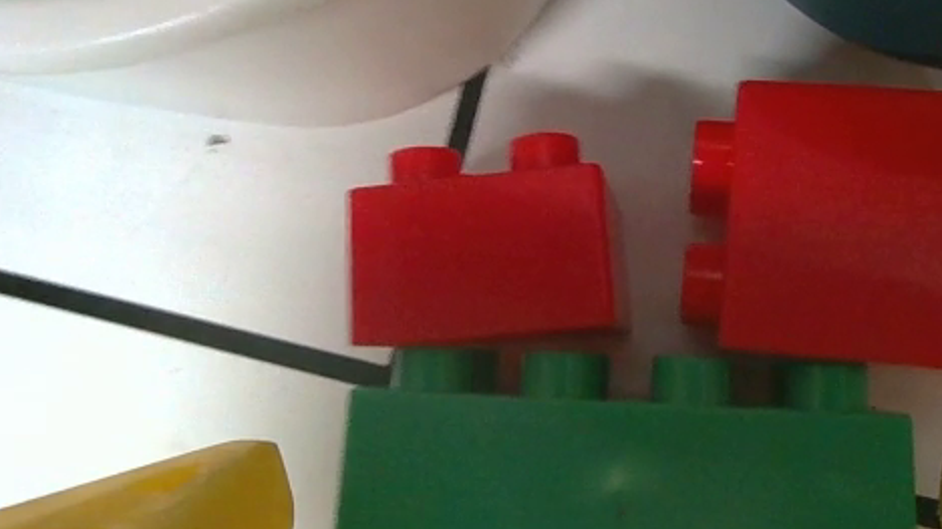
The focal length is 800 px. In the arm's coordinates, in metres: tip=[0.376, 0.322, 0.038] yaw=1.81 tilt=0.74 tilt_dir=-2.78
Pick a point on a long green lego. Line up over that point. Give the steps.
Long green lego: pixel (624, 499)
Where the gripper would land: (610, 478)
Gap right in the image ≈ 0.002 m
Gap up in the image ≈ -0.001 m
Image right, in the arm's axes = (cos(yaw), sin(yaw)) = (cos(1.81), sin(1.81)) = (-0.237, 0.972)
Image up, in the arm's axes = (-sin(yaw), cos(yaw)) = (-0.972, -0.237)
Move = gap right × image right + gap up × image up = 0.002 × (-0.237, 0.972) + (-0.001) × (-0.972, -0.237) = (0.000, 0.002) m
Goal = tip + move = (0.376, 0.322) + (0.000, 0.002) = (0.376, 0.324) m
Distance to move = √(0.000² + 0.002²) = 0.002 m
Lined up to begin with (within 0.02 m)? 0.002 < 0.02, so yes
